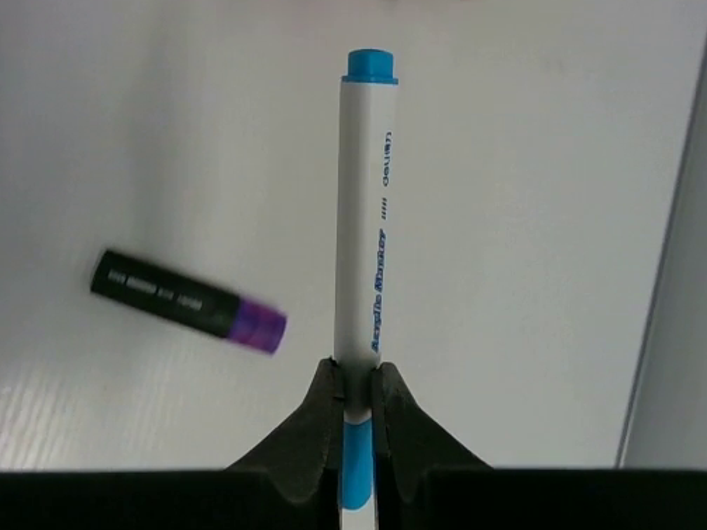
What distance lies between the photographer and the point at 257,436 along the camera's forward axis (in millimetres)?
327

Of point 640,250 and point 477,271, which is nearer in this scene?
point 477,271

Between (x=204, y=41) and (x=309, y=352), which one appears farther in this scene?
(x=309, y=352)

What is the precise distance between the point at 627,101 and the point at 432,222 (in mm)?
270

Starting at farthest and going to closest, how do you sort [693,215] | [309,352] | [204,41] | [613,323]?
[693,215] → [613,323] → [309,352] → [204,41]

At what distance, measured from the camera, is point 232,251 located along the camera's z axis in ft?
1.04

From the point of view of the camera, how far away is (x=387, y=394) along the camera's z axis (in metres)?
0.12

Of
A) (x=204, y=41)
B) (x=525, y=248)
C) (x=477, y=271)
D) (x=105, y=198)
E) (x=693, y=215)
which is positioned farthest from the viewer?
(x=693, y=215)

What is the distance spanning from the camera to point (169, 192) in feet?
0.97

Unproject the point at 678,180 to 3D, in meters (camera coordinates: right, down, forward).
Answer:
(0.347, -0.091, 0.582)

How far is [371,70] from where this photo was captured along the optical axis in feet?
0.39

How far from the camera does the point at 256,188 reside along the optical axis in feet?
1.06

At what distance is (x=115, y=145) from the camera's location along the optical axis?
281 millimetres

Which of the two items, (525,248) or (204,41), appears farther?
(525,248)

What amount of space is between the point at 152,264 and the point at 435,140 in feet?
0.70

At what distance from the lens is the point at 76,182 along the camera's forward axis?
27.2cm

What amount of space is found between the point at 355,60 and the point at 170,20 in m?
0.22

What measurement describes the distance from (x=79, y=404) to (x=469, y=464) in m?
0.25

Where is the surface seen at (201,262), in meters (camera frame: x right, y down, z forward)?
(-0.083, -0.001, 0.306)

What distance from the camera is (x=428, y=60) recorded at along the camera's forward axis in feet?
1.27

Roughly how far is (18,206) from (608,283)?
0.48 meters

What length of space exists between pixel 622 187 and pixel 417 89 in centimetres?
25.8

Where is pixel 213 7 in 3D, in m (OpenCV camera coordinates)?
(-0.075, -0.138, 0.307)
